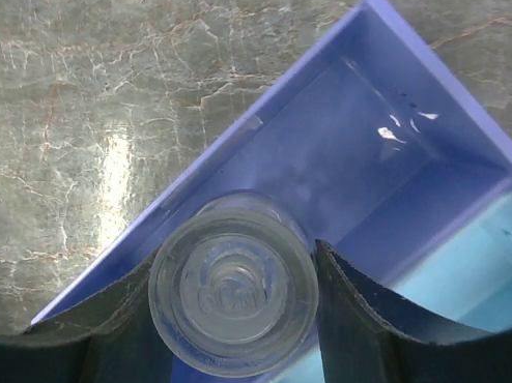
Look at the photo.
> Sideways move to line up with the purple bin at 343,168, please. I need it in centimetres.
It's 4.6 cm to the right.
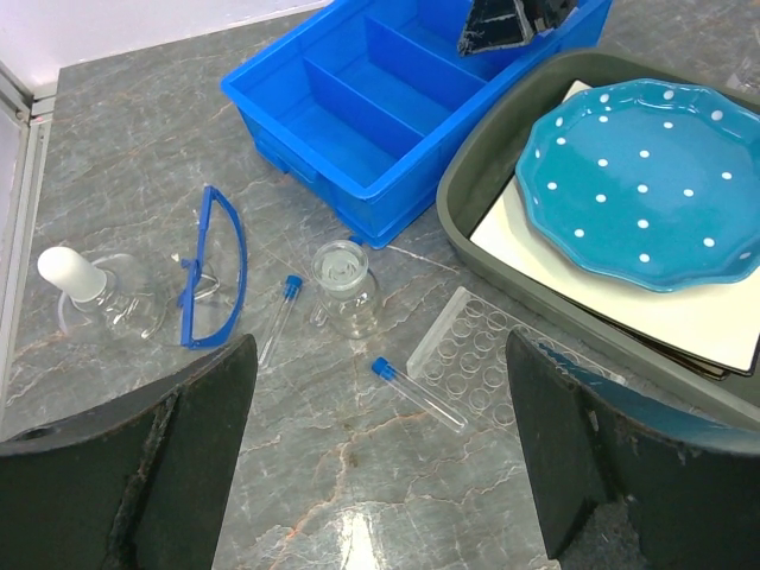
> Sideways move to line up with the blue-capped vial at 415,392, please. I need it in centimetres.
It's 2.4 cm to the right.
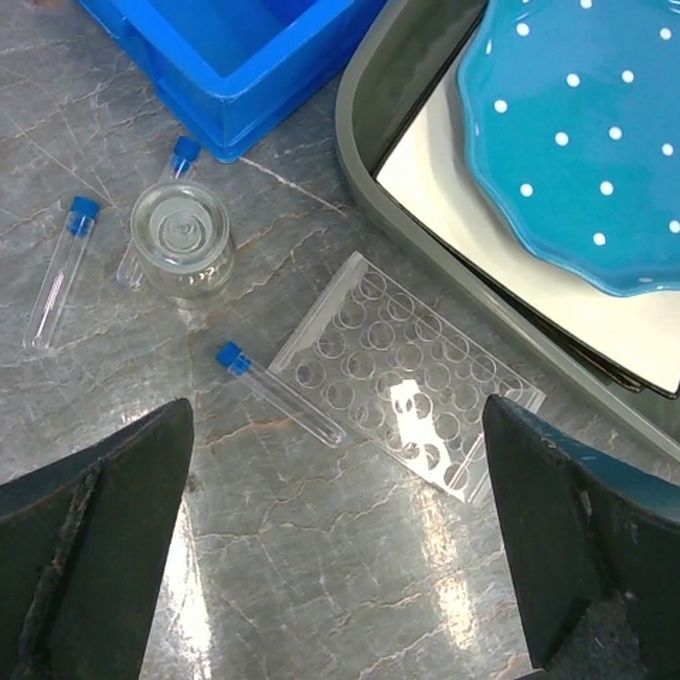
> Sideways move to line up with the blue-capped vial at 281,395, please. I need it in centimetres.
It's 3.3 cm to the left.
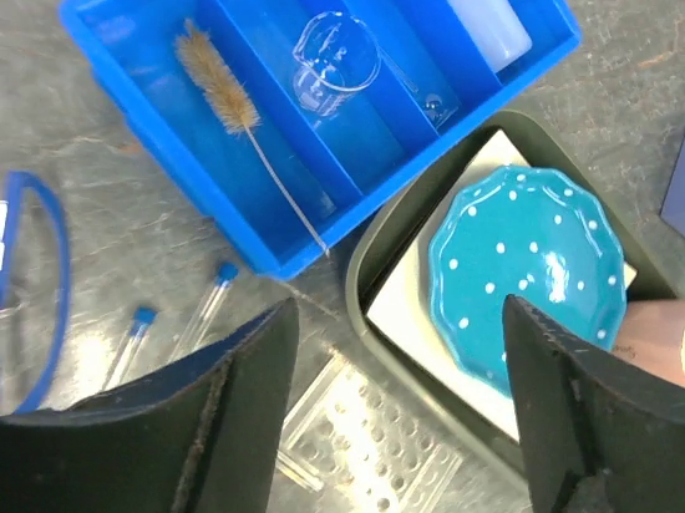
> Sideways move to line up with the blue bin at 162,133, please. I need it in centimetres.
It's 13.8 cm to the left.
